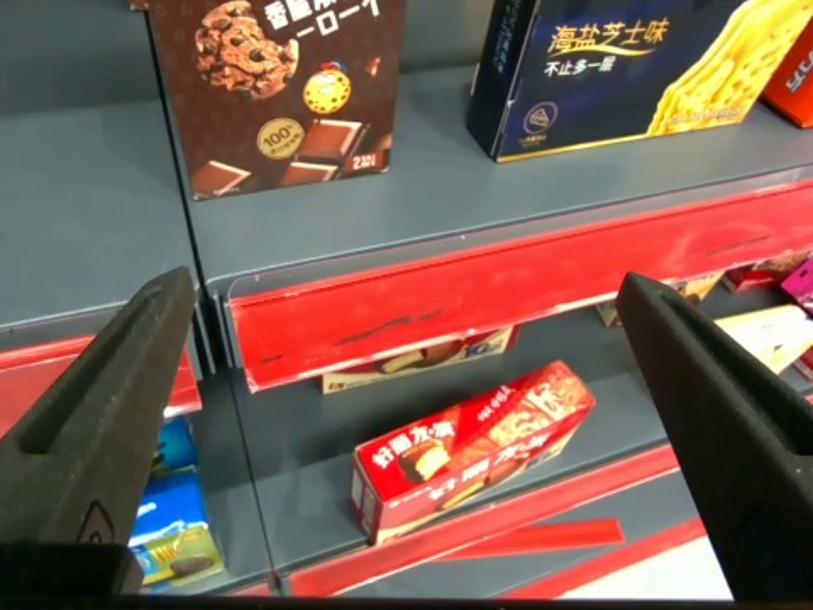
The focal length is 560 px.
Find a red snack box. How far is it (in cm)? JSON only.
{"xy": [424, 466], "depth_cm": 46.3}
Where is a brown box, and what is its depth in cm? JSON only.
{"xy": [280, 66], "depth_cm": 18.7}
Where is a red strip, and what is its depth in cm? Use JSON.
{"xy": [600, 536], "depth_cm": 72.8}
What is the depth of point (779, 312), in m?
0.57
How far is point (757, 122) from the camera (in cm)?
27.2
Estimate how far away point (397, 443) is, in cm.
47.0
